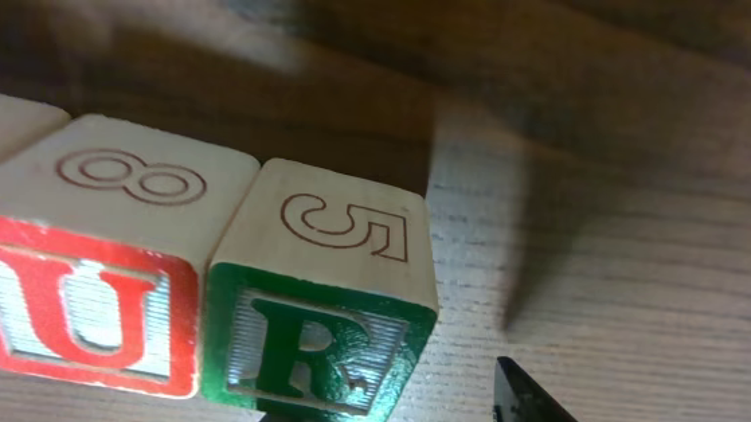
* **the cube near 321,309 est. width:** 29 mm
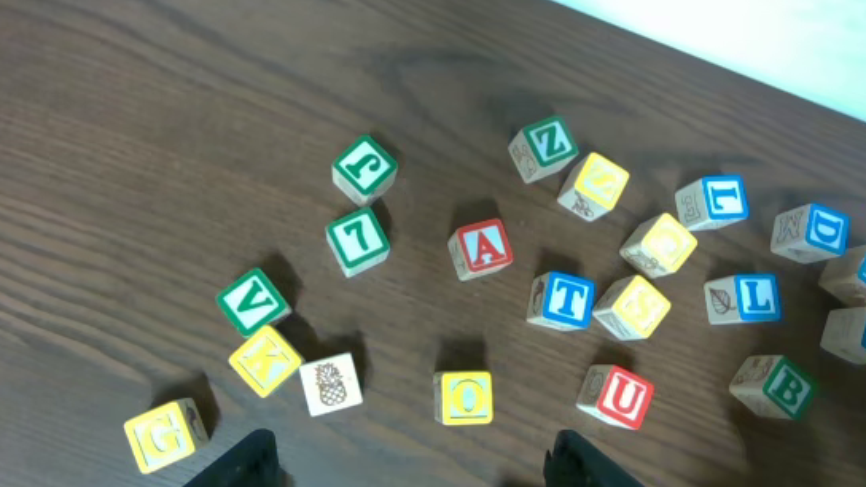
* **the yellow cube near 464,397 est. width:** 34 mm
